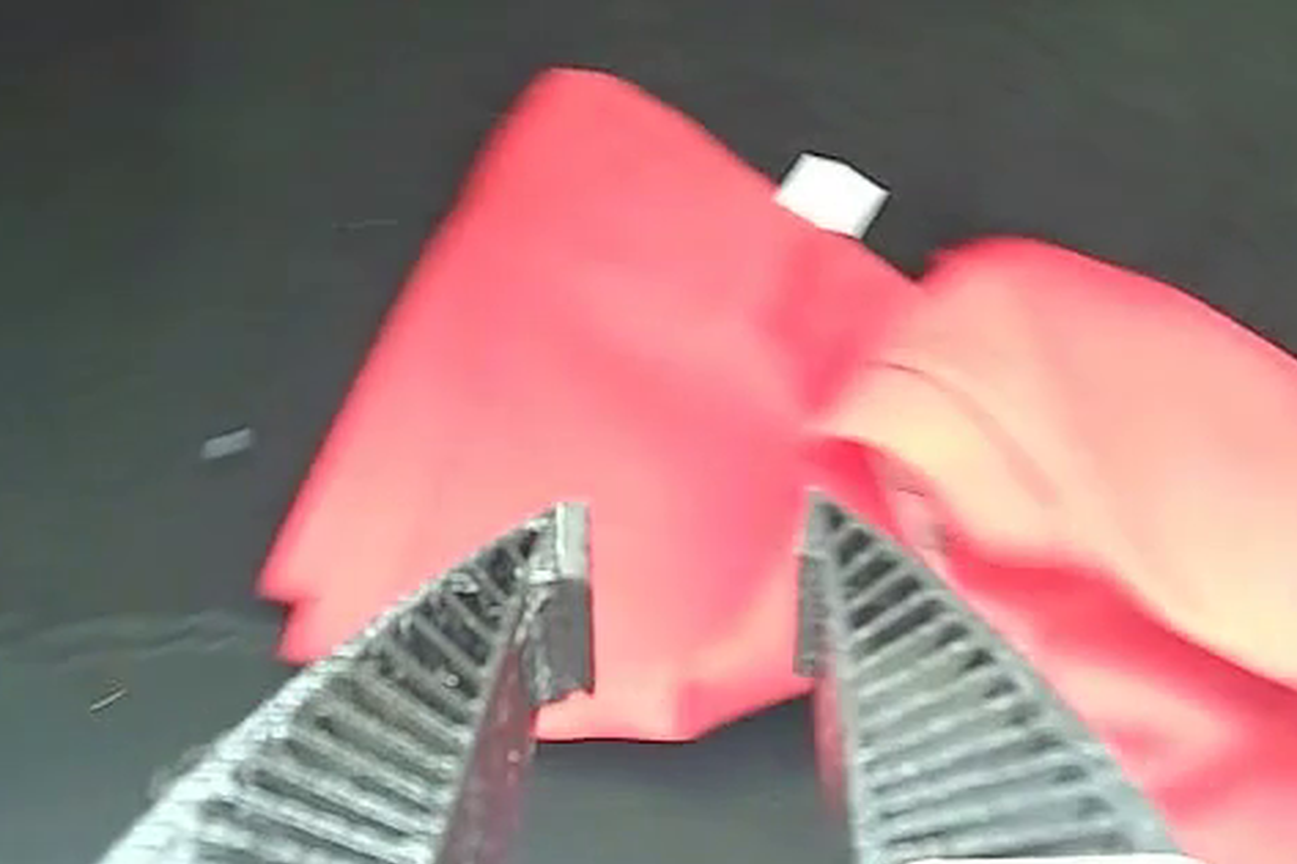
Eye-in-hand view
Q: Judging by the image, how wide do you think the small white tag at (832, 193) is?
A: 18 mm
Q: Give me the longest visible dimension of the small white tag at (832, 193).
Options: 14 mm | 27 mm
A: 27 mm
